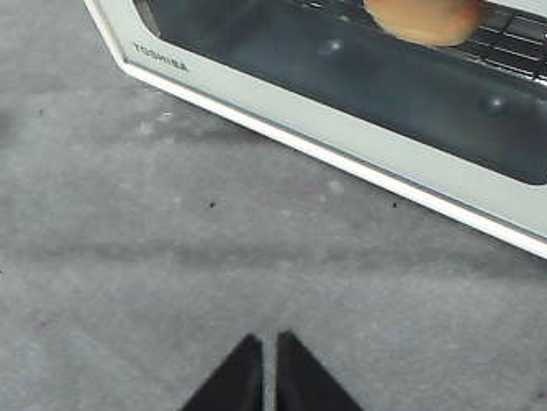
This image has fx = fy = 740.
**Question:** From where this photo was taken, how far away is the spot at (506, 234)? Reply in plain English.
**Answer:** Roughly 12.9 inches from the viewpoint.

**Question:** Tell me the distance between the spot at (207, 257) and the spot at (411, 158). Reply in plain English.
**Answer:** 4.9 inches

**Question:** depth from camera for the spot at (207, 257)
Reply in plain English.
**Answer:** Somewhere near 15.5 inches.

